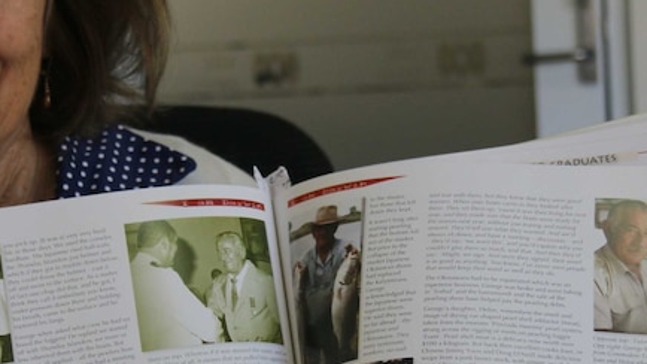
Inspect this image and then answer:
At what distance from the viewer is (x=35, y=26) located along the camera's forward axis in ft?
3.86

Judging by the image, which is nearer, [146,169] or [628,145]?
[628,145]

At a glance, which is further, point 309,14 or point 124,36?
point 309,14

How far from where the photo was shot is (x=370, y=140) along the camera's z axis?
3.41m

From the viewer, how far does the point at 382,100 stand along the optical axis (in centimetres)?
337

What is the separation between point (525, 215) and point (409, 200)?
0.07m

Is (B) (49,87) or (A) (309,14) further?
(A) (309,14)

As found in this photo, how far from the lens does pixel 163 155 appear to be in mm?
1277

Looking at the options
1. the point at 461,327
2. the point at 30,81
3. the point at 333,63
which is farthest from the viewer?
the point at 333,63

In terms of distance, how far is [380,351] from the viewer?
31.9 inches

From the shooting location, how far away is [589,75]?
269 centimetres

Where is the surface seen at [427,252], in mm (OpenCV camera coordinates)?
(64, 44, 817)

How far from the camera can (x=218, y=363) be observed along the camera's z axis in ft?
2.70

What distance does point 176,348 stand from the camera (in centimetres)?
82

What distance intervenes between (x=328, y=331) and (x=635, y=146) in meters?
0.22

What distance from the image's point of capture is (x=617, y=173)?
32.1 inches

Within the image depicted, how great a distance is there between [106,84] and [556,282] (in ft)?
2.13

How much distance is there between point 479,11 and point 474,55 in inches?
4.4

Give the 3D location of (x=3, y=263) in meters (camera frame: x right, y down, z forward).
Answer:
(-0.20, 0.05, 0.81)

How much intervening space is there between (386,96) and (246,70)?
374 millimetres

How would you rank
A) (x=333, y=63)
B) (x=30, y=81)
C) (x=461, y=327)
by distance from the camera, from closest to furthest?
(x=461, y=327) < (x=30, y=81) < (x=333, y=63)

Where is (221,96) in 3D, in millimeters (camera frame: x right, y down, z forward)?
(-266, -224, 3426)

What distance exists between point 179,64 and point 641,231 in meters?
2.70
